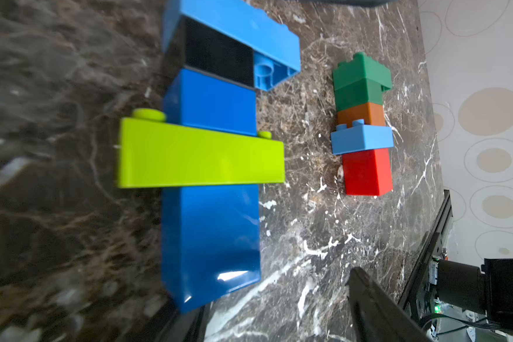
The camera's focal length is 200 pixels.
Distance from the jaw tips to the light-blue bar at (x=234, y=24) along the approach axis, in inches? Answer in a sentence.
The gripper's remaining advance to be level with the light-blue bar at (x=234, y=24) is 1.5 inches.
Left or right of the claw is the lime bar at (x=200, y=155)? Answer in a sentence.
With the gripper as reference, the lime bar at (x=200, y=155) sits to the left.
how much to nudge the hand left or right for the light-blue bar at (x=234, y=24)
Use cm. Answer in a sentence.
For the fingers to line up with the light-blue bar at (x=234, y=24), the hand should shift 1.8 centimeters to the left.
